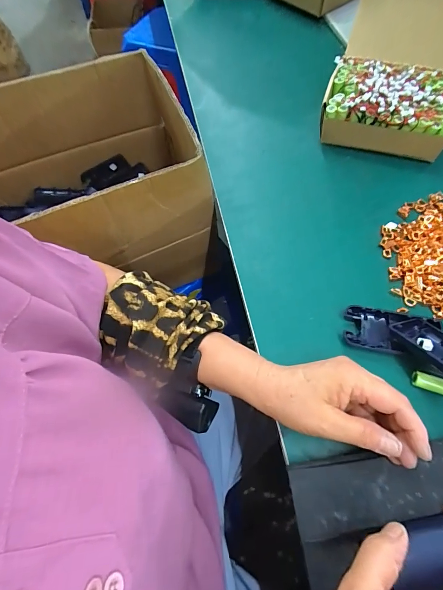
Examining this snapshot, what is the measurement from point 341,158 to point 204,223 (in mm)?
219

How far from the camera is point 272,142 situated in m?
0.457

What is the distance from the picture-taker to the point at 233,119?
1.580ft

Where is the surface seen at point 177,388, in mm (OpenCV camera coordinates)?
(-41, 87, 311)

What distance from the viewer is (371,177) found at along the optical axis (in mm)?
415

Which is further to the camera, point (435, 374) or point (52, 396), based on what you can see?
point (435, 374)

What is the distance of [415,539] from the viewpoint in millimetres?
224

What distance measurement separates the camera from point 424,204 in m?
0.384

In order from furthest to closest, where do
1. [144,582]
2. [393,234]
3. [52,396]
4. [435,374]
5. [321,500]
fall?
[393,234] > [435,374] > [321,500] > [144,582] > [52,396]

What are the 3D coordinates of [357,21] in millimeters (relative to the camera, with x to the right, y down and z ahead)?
(223, -446, 477)

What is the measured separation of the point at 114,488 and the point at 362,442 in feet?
0.572

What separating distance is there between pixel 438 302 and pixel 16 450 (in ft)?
1.244

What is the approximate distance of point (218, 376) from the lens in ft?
0.949

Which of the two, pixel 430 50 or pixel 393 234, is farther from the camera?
pixel 430 50

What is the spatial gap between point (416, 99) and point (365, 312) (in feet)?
0.969

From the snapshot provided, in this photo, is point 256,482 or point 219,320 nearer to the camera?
point 219,320

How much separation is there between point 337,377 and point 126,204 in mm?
296

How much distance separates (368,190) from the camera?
404 mm

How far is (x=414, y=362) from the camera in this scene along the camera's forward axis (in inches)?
11.98

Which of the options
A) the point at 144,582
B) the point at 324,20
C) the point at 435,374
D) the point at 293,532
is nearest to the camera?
the point at 144,582

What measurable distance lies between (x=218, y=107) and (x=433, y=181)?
0.346m

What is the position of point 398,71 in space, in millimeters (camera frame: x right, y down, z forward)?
(251, -316, 415)

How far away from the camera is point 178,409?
313mm
